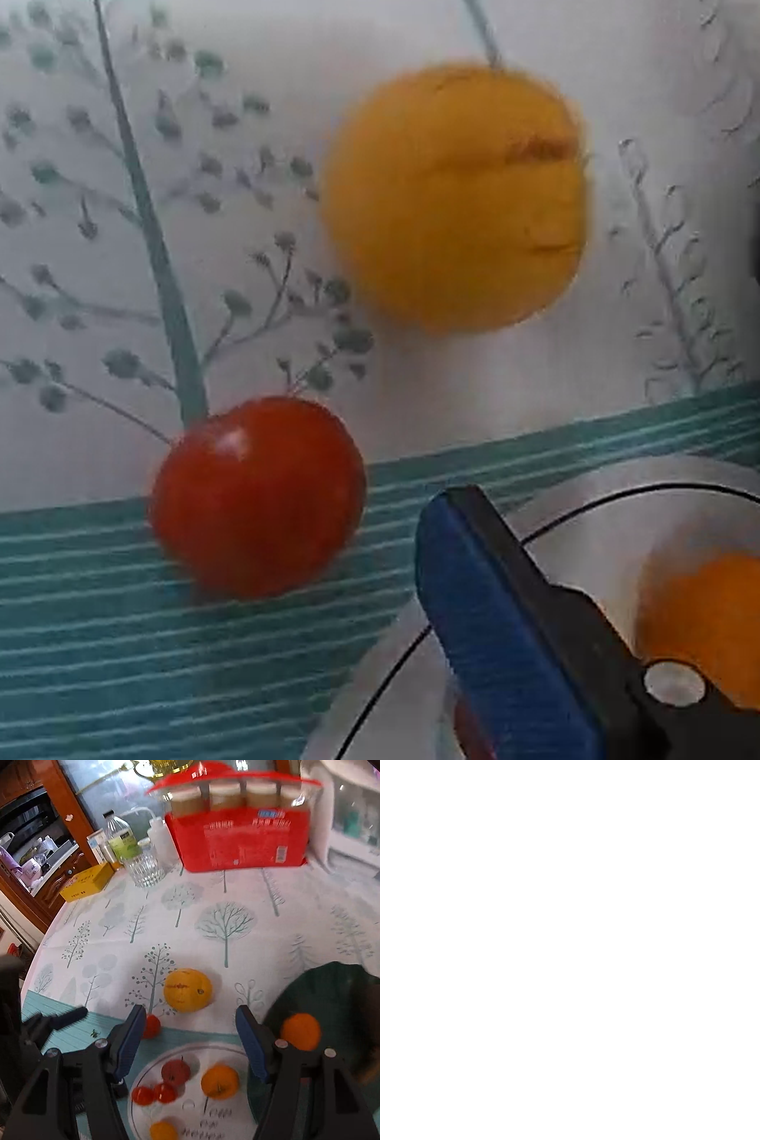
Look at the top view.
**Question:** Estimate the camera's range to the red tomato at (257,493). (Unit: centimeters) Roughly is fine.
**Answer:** Its depth is about 14 centimeters.

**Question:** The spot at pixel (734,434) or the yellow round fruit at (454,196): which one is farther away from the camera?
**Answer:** Farther: the spot at pixel (734,434)

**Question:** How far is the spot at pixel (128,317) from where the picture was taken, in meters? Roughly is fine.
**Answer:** I'd say 0.16 meters.

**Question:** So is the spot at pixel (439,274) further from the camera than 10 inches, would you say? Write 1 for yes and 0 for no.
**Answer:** 0

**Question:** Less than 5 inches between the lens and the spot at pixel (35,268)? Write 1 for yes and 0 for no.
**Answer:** 0

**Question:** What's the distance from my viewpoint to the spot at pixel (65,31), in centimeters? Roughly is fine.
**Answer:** It's 18 centimeters away.

